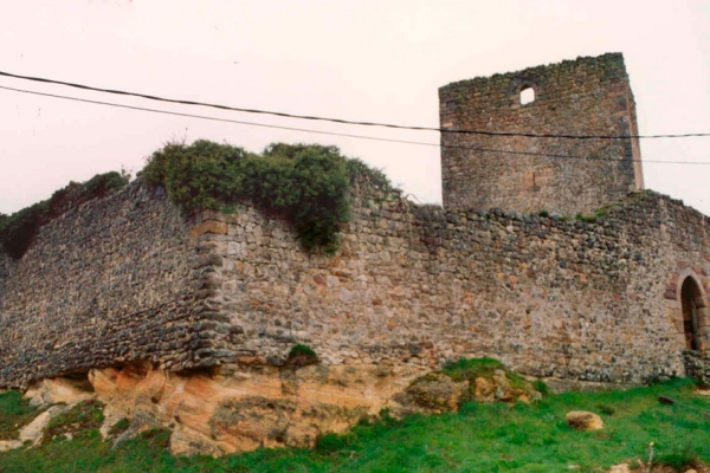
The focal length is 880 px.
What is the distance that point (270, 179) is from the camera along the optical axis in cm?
1370

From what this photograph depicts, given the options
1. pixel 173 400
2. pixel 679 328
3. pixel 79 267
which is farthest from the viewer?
pixel 679 328

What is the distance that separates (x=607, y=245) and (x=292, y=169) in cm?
802

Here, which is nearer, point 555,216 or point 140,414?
point 140,414

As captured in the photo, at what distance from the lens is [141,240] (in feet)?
48.7

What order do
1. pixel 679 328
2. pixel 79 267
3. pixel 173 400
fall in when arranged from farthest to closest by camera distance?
pixel 679 328 → pixel 79 267 → pixel 173 400

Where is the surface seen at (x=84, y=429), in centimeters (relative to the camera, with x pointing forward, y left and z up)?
(1439, 442, -316)

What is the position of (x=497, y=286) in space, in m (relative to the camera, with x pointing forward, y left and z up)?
(16.42, -2.66, -0.94)

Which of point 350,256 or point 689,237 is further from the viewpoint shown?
point 689,237

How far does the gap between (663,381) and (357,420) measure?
830cm

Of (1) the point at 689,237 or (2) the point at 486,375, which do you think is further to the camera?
(1) the point at 689,237

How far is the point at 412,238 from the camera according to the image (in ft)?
50.4

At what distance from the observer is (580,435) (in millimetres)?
13203

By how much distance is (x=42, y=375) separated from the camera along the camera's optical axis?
55.4 feet

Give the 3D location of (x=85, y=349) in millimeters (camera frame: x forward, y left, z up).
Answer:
(15703, 4803, -2016)

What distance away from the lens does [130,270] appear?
49.0 feet

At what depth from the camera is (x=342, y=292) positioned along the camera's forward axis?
1425 centimetres

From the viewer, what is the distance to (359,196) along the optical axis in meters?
14.8

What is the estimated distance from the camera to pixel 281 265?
1368cm

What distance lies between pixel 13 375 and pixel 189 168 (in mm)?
7513

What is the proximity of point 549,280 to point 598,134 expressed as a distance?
24.0 ft

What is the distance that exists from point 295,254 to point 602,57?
1336 centimetres

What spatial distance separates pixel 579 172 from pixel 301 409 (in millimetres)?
12618
